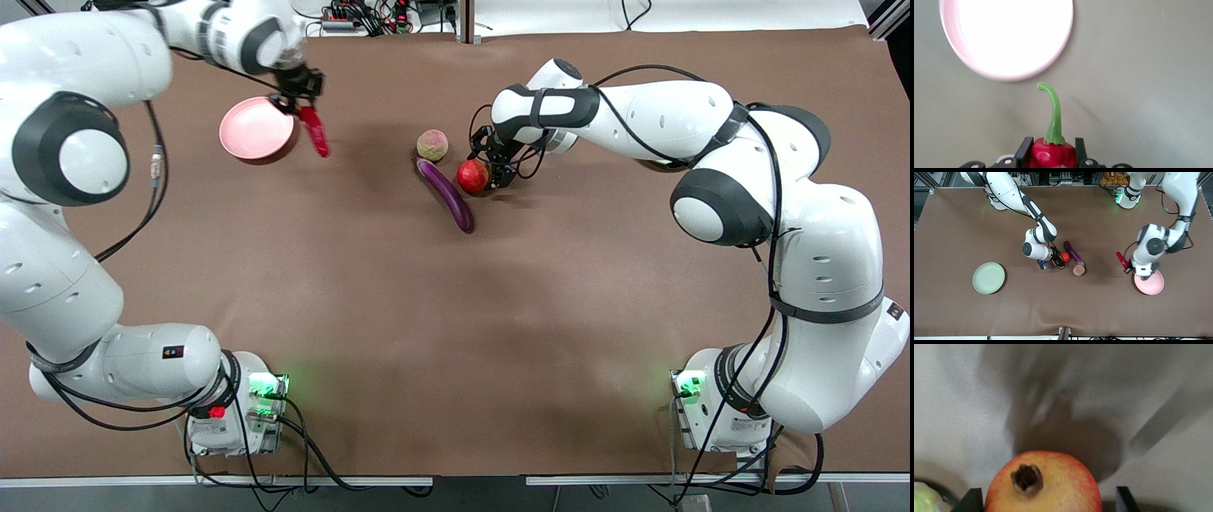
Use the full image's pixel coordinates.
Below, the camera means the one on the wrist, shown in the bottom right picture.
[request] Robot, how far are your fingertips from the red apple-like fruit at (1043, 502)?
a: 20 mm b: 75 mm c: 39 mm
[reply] c
